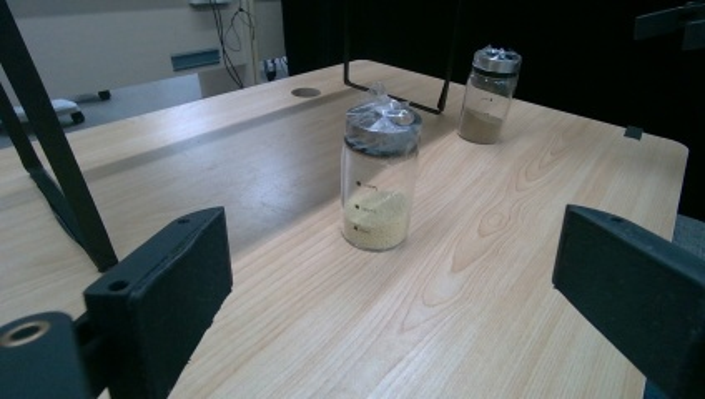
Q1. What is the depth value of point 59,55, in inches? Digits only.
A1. 49.1

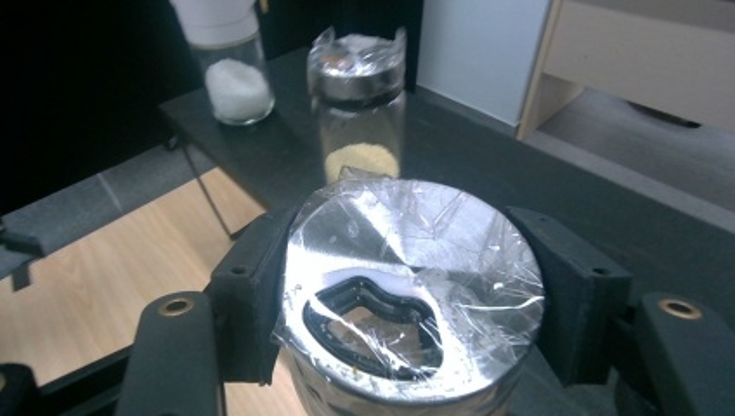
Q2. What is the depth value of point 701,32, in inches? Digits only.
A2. 42.2

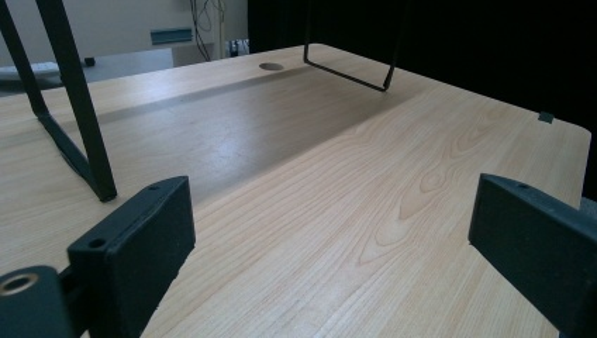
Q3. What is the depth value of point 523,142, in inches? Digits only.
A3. 19.2

